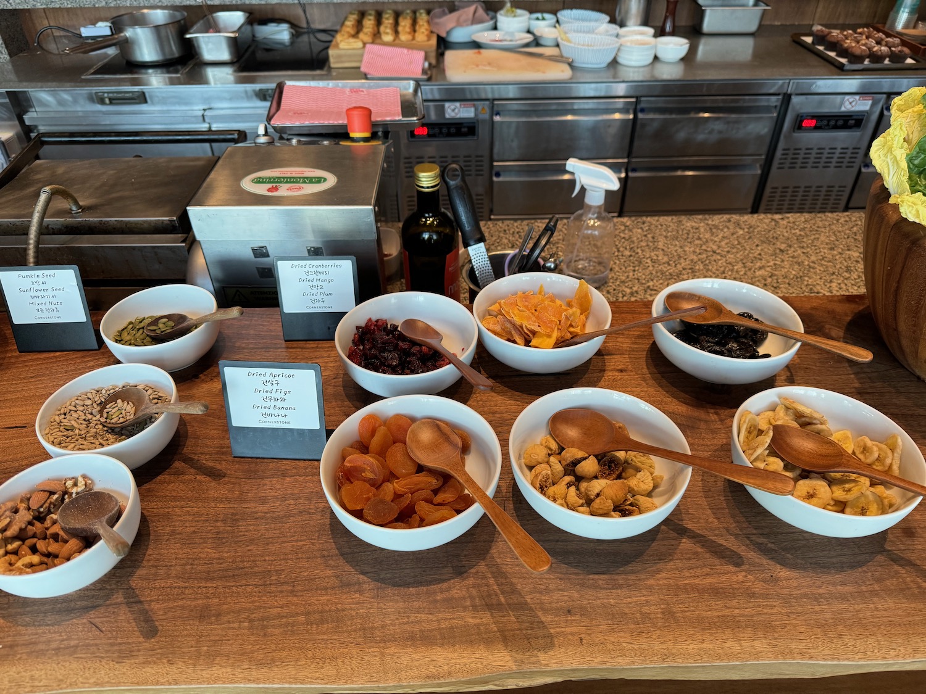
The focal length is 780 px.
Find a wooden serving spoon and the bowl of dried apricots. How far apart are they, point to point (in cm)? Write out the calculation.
Wooden serving spoon: pixel (616, 440), depth ≈ 71.9 cm
Bowl of dried apricots: pixel (399, 479), depth ≈ 69.9 cm
Gap in the image plane ≈ 20.1 cm
Depth gap = 71.9 − 69.9 = 2.0 cm
Distance = √(gap in the image plane² + depth gap²) = √(20.1² + 2.0²) = 20.2 cm
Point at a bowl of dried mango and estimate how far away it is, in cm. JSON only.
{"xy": [539, 320], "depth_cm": 82.3}
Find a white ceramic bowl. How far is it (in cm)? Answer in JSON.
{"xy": [474, 466], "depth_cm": 73.5}
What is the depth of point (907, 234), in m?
0.770
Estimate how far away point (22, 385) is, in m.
0.834
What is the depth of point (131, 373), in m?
0.798
